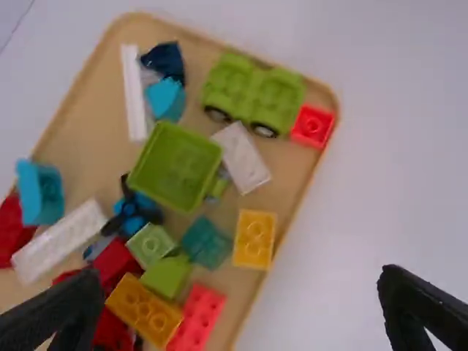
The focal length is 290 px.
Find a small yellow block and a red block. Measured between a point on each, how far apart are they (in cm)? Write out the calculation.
Small yellow block: at (255, 238), depth ≈ 24.5 cm
Red block: at (314, 126), depth ≈ 26.1 cm
Offset in the image plane ≈ 11.3 cm
Depth offset = 26.1 - 24.5 = 1.6 cm
Distance = √(offset in the image plane² + depth offset²) = √(11.3² + 1.6²) = 11.4 cm
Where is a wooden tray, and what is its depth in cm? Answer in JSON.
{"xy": [88, 142], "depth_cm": 30.1}
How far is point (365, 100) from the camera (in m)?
0.284
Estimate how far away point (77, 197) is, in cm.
29.2
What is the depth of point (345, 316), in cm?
25.1
